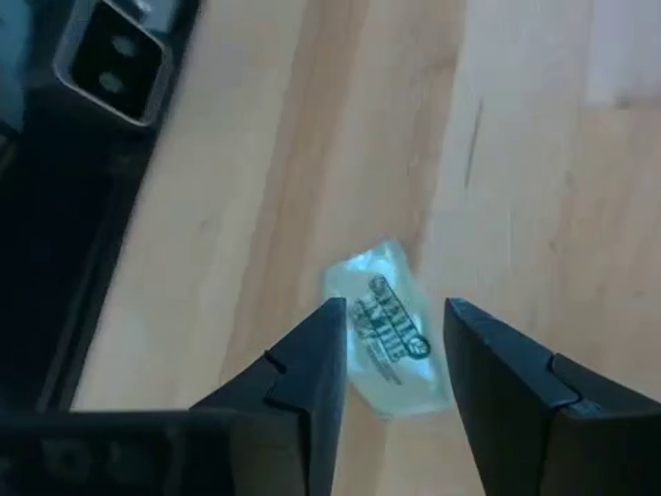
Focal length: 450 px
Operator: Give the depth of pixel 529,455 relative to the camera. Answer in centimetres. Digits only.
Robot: 6
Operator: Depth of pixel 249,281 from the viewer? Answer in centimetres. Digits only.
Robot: 18
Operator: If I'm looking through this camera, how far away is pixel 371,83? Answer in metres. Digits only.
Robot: 0.18
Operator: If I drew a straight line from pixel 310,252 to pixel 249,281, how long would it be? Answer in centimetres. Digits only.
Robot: 3
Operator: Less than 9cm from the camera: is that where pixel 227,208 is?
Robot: no
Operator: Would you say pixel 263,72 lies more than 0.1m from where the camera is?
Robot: yes
